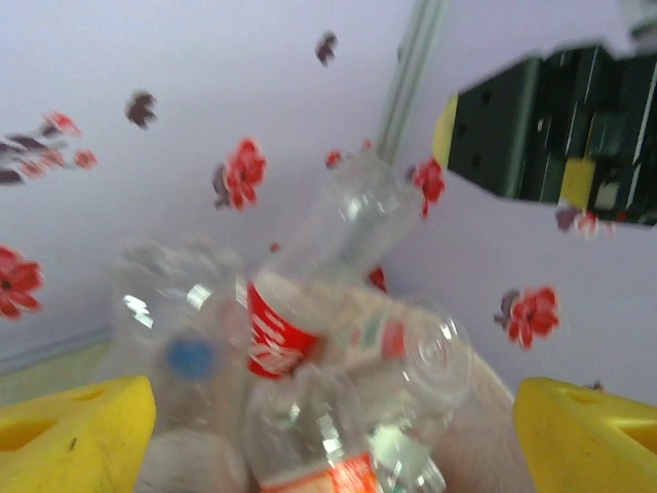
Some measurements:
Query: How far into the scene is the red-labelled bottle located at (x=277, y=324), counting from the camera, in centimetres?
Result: The distance between the lens and the red-labelled bottle located at (x=277, y=324) is 26.0 cm.
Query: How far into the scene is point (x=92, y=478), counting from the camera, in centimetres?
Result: The distance between the lens and point (x=92, y=478) is 6.8 cm.
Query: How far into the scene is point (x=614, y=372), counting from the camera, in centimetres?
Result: The distance between the lens and point (x=614, y=372) is 54.1 cm.
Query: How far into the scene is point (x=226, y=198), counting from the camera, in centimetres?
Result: The distance between the lens and point (x=226, y=198) is 62.3 cm.
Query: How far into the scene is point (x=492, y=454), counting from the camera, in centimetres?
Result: The distance between the lens and point (x=492, y=454) is 28.4 cm.
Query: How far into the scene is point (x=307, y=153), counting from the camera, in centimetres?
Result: The distance between the lens and point (x=307, y=153) is 66.8 cm.
